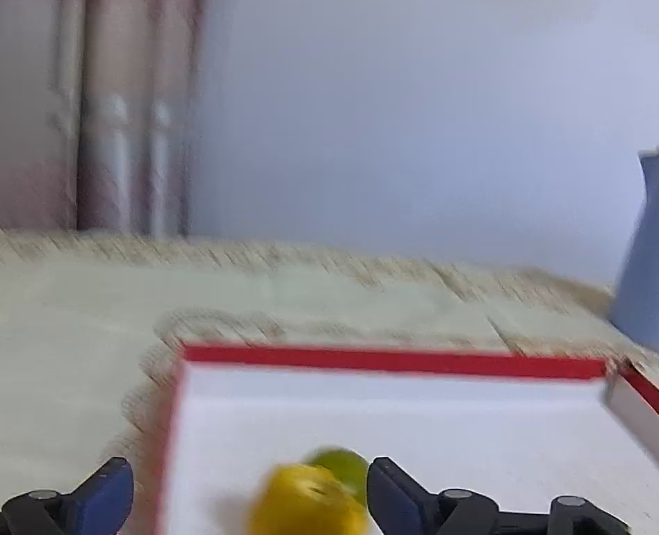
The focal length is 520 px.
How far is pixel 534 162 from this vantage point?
107.8 cm

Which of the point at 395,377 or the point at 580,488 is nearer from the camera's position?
the point at 580,488

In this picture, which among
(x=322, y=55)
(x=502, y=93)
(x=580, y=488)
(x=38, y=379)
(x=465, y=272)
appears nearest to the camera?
(x=580, y=488)

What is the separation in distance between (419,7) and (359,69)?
210mm

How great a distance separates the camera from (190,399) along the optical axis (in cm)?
28.0

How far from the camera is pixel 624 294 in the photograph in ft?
1.803

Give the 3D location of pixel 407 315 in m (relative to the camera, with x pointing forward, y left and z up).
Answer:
(0.469, -0.071, -0.042)

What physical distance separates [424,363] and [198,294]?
0.218 metres

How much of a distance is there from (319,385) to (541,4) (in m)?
1.071

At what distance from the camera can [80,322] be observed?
1.182 feet

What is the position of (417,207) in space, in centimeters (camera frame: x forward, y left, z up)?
(117.6, -20.2, 13.9)

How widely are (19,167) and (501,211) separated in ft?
3.166

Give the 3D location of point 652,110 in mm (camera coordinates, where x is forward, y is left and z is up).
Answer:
(951, -718, 368)

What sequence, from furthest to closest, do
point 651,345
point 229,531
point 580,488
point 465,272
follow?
point 465,272
point 651,345
point 580,488
point 229,531

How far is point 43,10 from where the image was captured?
0.673 m

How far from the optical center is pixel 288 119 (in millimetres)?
1216

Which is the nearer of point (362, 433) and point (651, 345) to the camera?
point (362, 433)

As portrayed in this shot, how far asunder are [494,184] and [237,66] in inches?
26.41

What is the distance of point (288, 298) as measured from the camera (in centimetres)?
46.6

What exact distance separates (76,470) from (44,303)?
21.8cm

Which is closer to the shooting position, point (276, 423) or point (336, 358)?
point (276, 423)

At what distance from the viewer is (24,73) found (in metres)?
0.684

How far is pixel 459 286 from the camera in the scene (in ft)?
1.912
